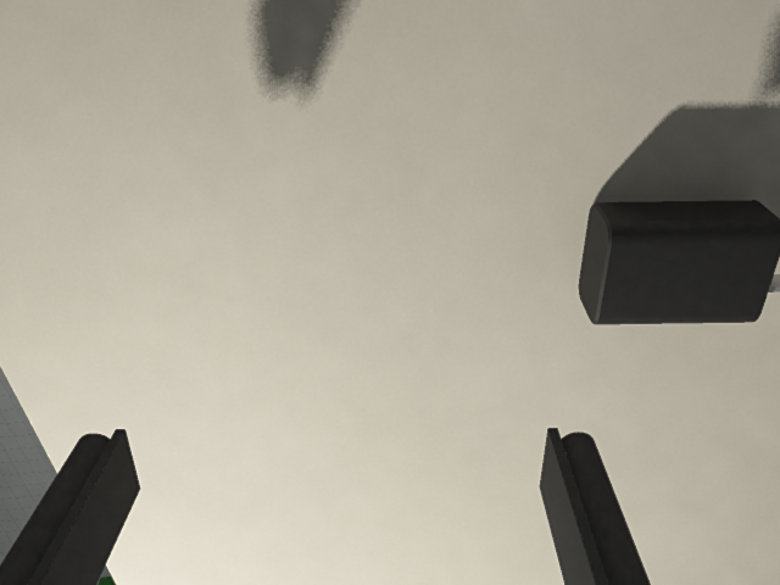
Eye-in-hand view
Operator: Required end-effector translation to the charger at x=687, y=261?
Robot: Head 3.2 inches right, 1.2 inches up and 1.2 inches forward.
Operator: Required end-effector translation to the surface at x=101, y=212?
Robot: Head 2.4 inches left, 1.4 inches up and 1.9 inches forward.
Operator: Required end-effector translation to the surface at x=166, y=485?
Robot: Head 2.5 inches left, 2.4 inches down and 2.1 inches forward.
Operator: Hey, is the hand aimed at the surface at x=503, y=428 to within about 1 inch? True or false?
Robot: false
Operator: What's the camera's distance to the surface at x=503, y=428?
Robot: It's roughly 8.0 inches from the lens.
